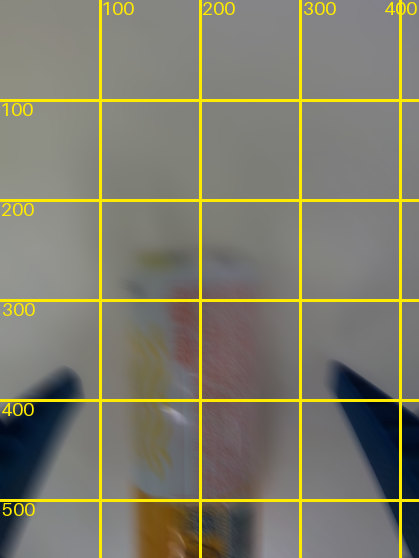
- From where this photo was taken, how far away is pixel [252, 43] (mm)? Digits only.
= 147
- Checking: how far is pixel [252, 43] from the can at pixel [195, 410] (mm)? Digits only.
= 152
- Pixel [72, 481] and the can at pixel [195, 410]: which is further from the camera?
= pixel [72, 481]
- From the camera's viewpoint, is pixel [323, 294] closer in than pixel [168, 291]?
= no
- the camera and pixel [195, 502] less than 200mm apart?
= yes
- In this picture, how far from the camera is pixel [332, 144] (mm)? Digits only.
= 145
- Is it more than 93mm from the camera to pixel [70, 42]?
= yes
